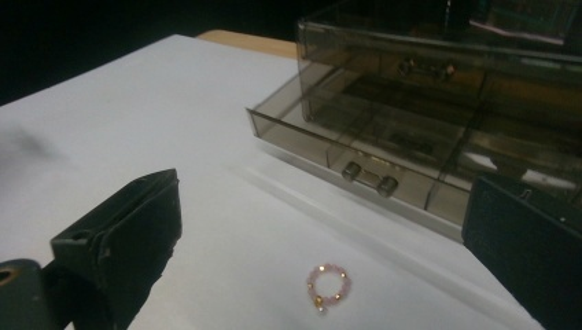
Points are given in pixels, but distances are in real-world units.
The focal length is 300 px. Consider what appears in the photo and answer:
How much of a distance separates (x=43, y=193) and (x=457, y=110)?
371 millimetres

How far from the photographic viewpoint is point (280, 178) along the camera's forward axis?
26.6 centimetres

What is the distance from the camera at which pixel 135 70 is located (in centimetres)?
49.1

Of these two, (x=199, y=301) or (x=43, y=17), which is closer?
(x=199, y=301)

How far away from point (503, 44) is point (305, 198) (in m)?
0.17

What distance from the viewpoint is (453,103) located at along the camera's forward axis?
21.2cm

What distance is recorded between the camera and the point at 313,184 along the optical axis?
25.5 centimetres

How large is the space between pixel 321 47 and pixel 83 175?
0.26m

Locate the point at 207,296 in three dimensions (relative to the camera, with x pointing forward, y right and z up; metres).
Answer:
(0.191, -0.053, -0.085)

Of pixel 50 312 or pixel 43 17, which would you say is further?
pixel 43 17

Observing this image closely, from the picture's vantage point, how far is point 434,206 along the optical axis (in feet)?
0.59

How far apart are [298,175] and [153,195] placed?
196 mm

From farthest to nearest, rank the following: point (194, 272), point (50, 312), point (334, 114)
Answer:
point (334, 114)
point (194, 272)
point (50, 312)

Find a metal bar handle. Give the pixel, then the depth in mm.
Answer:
[371, 178], 190 mm

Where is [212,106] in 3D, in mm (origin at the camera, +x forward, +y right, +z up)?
(375, -98, 73)

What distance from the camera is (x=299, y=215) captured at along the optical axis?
23.2 centimetres

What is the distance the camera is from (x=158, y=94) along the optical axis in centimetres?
41.6

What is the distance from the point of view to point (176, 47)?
552 mm
